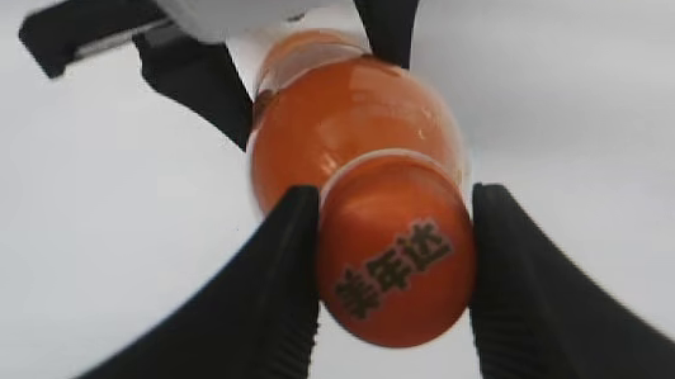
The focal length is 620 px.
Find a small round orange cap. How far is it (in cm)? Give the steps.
Location: (396, 259)
Opposite edges: (396, 151), (396, 346)
Apparent size = 346 - 151 = 195 px
Actual size: about 3.4 cm
Distance from the camera = focal length * actual size / apparent size = 620 * 3.4 / 195 = 10.8 cm
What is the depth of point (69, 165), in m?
0.314
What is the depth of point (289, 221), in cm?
10.1
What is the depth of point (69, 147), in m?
0.313
